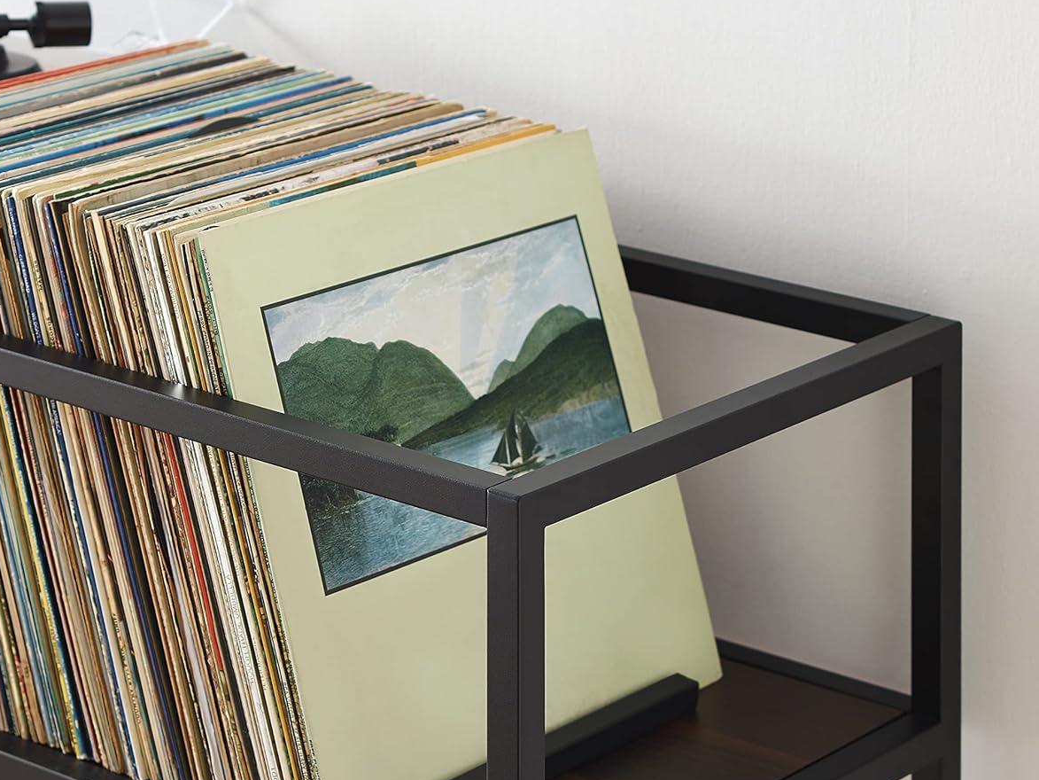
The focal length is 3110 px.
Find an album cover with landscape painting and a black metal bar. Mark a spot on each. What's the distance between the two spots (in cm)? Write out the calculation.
Album cover with landscape painting: at (456, 383), depth ~ 154.9 cm
Black metal bar: at (731, 421), depth ~ 142.4 cm
Gap across the image ~ 12.4 cm
Depth gap = 154.9 - 142.4 = 12.5 cm
Total distance = sqrt(gap across the image**2 + depth gap**2) = sqrt(12.4**2 + 12.5**2) = 17.6 cm
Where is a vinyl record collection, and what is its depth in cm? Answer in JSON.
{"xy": [266, 315], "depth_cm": 147.7}
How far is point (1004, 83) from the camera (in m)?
1.546
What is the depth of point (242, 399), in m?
1.461
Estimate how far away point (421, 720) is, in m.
1.525
